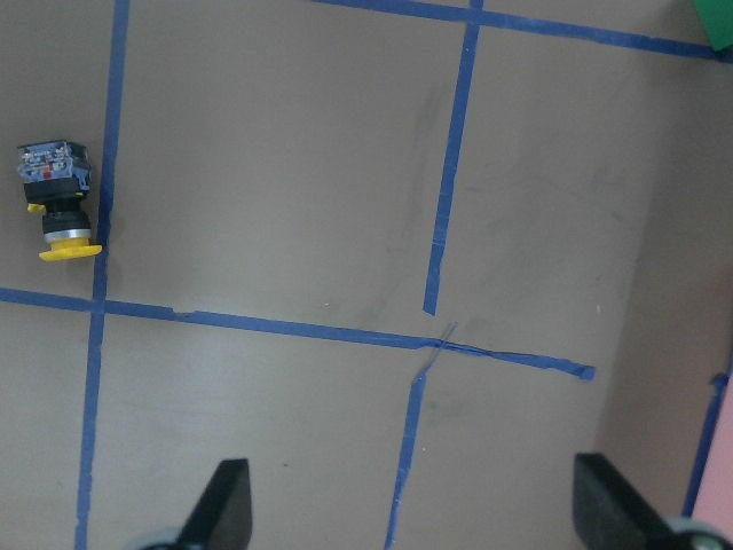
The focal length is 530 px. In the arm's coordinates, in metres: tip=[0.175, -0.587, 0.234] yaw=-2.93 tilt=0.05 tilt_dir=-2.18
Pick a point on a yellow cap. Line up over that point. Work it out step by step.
Yellow cap: pixel (64, 249)
Where the gripper would land: (376, 331)
Gap right in the image ≈ -0.207 m
Gap up in the image ≈ 0.068 m
Image right, in the arm's axes = (cos(yaw), sin(yaw)) = (cos(-2.93), sin(-2.93)) = (-0.978, -0.210)
Image up, in the arm's axes = (-sin(yaw), cos(yaw)) = (0.210, -0.978)
Move = gap right × image right + gap up × image up = -0.207 × (-0.978, -0.210) + 0.068 × (0.210, -0.978) = (0.217, -0.023) m
Target = tip + move = (0.175, -0.587) + (0.217, -0.023) = (0.392, -0.610) m
Length of the move = √(0.217² + (-0.023)²) = 0.218 m
Lined up already (within 0.02 m)? 0.218 ≥ 0.02, so no
